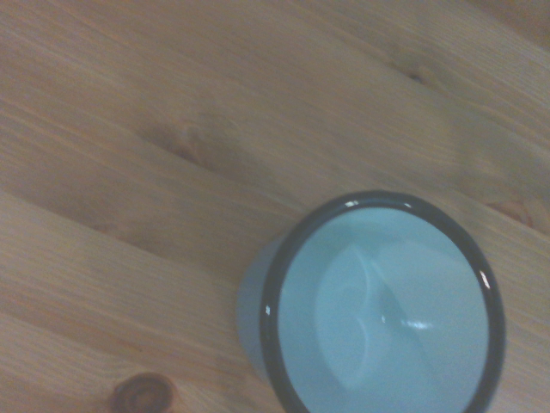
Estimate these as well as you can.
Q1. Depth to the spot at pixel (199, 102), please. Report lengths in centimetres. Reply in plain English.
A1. It's roughly 25.3cm from the lens.

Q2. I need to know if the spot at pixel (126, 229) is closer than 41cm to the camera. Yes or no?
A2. Yes.

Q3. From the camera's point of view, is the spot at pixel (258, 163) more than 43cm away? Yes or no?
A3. No.

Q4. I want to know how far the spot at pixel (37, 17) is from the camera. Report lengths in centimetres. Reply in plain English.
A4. Close to 24.1cm.

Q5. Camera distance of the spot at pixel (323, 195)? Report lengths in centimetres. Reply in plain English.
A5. I'd estimate 26.2cm.

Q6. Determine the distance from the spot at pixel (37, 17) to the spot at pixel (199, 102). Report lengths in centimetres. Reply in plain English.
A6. They're about 8.2cm apart.

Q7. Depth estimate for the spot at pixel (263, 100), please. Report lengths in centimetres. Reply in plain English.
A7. Depth: 26.1cm.

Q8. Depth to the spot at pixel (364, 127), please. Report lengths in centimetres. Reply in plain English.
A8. About 27.2cm.

